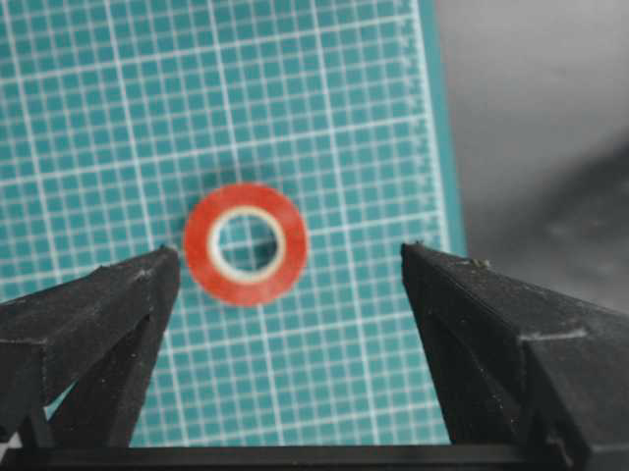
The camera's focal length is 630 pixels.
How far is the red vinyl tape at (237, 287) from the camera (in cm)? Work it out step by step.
Physical size ≈ 6.0 cm
Opposite edges: (184, 244), (307, 244)
Size in pixels = 307 - 184 = 123 px
Distance = focal length · physical size / size in pixels = 630 · 6.0 / 123 = 30.7 cm
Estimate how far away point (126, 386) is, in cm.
12.9
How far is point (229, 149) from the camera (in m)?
0.321
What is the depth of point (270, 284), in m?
0.307
